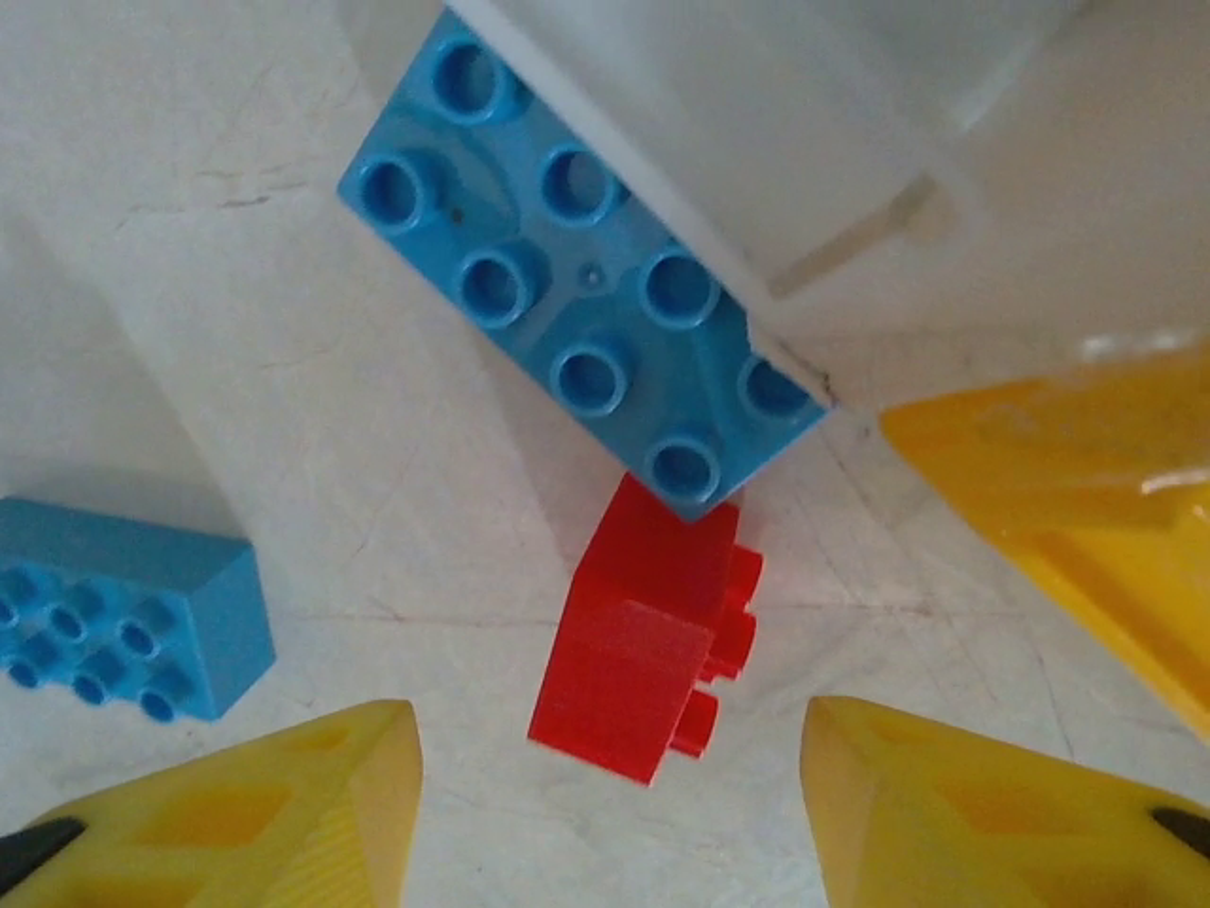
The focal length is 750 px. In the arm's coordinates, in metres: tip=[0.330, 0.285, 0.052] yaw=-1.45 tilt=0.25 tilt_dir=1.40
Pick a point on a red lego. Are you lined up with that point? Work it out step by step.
Red lego: at (634, 642)
Where the gripper would land: (621, 696)
Error right in the image ≈ 0.002 m
Error up in the image ≈ 0.010 m
Image right, in the arm's axes = (cos(yaw), sin(yaw)) = (cos(-1.45), sin(-1.45)) = (0.121, -0.993)
Image up, in the arm's axes = (-sin(yaw), cos(yaw)) = (0.993, 0.121)
Move = error right · image right + error up · image up = 0.002 · (0.121, -0.993) + 0.010 · (0.993, 0.121) = (0.010, -0.001) m
Target = tip + move = (0.330, 0.285) + (0.010, -0.001) = (0.340, 0.284) m
Length of the move = √(0.010² + (-0.001)²) = 0.010 m
Lined up (within 0.02 m)? 0.010 < 0.02, so yes
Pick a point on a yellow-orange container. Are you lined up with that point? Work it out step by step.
Yellow-orange container: at (1076, 473)
Where the gripper would land: (621, 696)
Error right in the image ≈ 0.041 m
Error up in the image ≈ 0.043 m
Image right, in the arm's axes = (cos(yaw), sin(yaw)) = (cos(-1.45), sin(-1.45)) = (0.121, -0.993)
Image up, in the arm's axes = (-sin(yaw), cos(yaw)) = (0.993, 0.121)
Move = error right · image right + error up · image up = 0.041 · (0.121, -0.993) + 0.043 · (0.993, 0.121) = (0.048, -0.036) m
Target = tip + move = (0.330, 0.285) + (0.048, -0.036) = (0.378, 0.249) m
Length of the move = √(0.048² + (-0.036)²) = 0.060 m
Lined up (within 0.02 m)? 0.060 ≥ 0.02, so no
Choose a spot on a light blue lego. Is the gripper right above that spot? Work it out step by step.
Light blue lego: at (577, 305)
Where the gripper would land: (621, 696)
Error right in the image ≈ -0.007 m
Error up in the image ≈ 0.051 m
Image right, in the arm's axes = (cos(yaw), sin(yaw)) = (cos(-1.45), sin(-1.45)) = (0.121, -0.993)
Image up, in the arm's axes = (-sin(yaw), cos(yaw)) = (0.993, 0.121)
Move = error right · image right + error up · image up = -0.007 · (0.121, -0.993) + 0.051 · (0.993, 0.121) = (0.050, 0.013) m
Target = tip + move = (0.330, 0.285) + (0.050, 0.013) = (0.380, 0.298) m
Length of the move = √(0.050² + 0.013²) = 0.052 m
Lined up (within 0.02 m)? 0.052 ≥ 0.02, so no
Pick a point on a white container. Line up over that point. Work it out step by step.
White container: at (757, 116)
Where the gripper would land: (621, 696)
Error right in the image ≈ 0.014 m
Error up in the image ≈ 0.071 m
Image right, in the arm's axes = (cos(yaw), sin(yaw)) = (cos(-1.45), sin(-1.45)) = (0.121, -0.993)
Image up, in the arm's axes = (-sin(yaw), cos(yaw)) = (0.993, 0.121)
Move = error right · image right + error up · image up = 0.014 · (0.121, -0.993) + 0.071 · (0.993, 0.121) = (0.072, -0.005) m
Target = tip + move = (0.330, 0.285) + (0.072, -0.005) = (0.402, 0.280) m
Length of the move = √(0.072² + (-0.005)²) = 0.072 m
Lined up before moving (within 0.02 m)? 0.072 ≥ 0.02, so no
